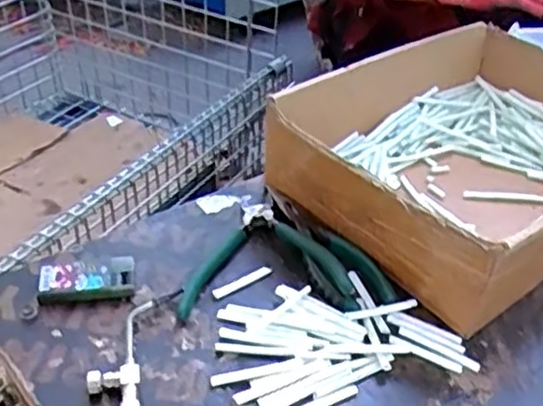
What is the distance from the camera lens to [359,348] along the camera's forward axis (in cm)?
45.4

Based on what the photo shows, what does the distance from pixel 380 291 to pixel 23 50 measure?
52.65 inches

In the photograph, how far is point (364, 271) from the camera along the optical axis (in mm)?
520

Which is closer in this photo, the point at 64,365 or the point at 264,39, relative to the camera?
the point at 64,365

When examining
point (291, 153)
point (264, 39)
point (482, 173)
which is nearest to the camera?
point (291, 153)

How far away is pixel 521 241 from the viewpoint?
0.433 meters

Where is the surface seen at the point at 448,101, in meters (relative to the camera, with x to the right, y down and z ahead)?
(0.187, -0.108, 0.704)

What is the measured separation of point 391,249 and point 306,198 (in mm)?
95

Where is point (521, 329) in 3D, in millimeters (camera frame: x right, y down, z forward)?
(189, 96, 491)

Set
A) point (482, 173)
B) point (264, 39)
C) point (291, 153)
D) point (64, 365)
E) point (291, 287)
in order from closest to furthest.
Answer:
point (64, 365) < point (291, 287) < point (291, 153) < point (482, 173) < point (264, 39)

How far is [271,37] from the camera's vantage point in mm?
1284

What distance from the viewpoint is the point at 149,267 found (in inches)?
20.19

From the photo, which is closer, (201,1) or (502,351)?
(502,351)

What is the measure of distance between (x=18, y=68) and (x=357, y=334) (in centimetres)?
139.7

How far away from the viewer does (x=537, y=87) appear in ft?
2.324

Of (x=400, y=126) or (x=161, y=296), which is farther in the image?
(x=400, y=126)

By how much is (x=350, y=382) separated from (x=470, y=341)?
0.100 m

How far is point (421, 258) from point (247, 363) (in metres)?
0.146

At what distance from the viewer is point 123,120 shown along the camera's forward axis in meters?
1.544

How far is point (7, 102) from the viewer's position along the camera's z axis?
1.585 metres

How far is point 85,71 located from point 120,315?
3.836 ft

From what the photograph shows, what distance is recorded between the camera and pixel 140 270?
0.509 meters

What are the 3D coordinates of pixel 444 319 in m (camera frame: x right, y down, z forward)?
(0.128, 0.087, 0.487)
